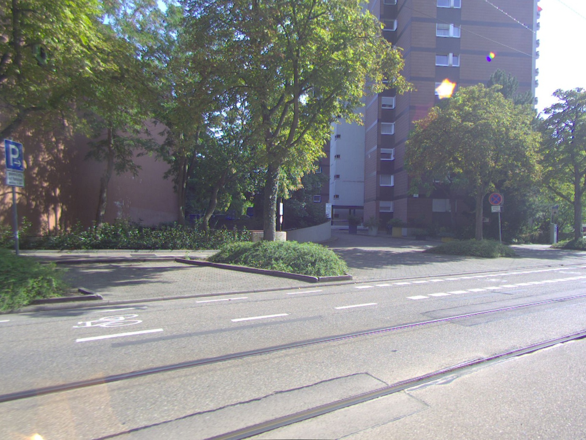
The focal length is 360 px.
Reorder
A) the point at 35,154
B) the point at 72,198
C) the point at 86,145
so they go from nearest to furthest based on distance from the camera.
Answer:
the point at 35,154
the point at 72,198
the point at 86,145

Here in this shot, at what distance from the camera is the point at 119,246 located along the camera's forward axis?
48.5 feet

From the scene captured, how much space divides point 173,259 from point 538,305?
35.2 ft

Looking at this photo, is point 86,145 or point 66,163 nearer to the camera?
point 66,163

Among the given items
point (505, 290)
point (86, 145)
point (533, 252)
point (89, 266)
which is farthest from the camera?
point (86, 145)

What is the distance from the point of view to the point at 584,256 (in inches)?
698

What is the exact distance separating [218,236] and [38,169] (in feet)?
28.6

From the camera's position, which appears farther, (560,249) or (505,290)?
(560,249)

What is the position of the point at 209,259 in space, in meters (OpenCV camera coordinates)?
(-2.78, 1.27, 12.11)

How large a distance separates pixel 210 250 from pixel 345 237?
1569 centimetres

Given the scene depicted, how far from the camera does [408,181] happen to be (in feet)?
98.0

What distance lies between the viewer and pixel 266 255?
11.4 meters

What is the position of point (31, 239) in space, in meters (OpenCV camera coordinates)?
(-10.94, 0.78, 15.30)

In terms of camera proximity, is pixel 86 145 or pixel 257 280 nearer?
pixel 257 280

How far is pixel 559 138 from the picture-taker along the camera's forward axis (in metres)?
22.7

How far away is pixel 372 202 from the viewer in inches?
1586

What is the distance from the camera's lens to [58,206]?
18470 mm

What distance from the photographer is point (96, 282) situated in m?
8.39

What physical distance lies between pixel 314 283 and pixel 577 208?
32.6 meters

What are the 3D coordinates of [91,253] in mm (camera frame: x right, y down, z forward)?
(-6978, 1130, 12606)

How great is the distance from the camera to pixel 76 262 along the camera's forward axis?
11.1 m

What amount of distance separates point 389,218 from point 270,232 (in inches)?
871

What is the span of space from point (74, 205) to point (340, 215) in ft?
120
